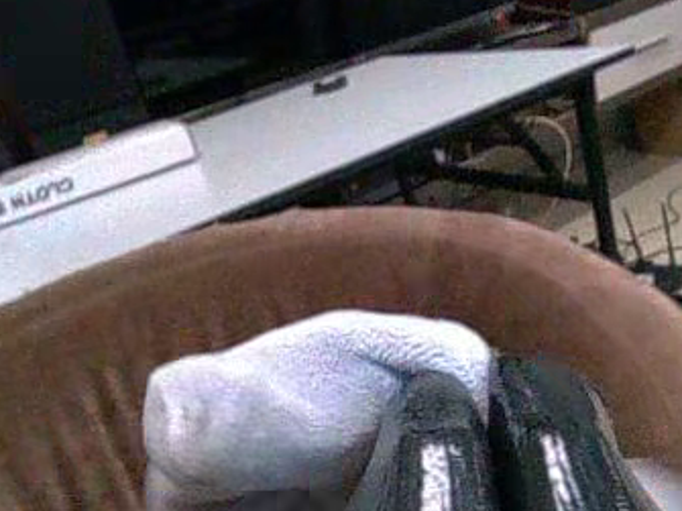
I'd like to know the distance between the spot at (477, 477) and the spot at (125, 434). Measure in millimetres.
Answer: I'd say 725 millimetres.
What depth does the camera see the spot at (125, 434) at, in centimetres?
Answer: Roughly 75.3 centimetres from the viewpoint.
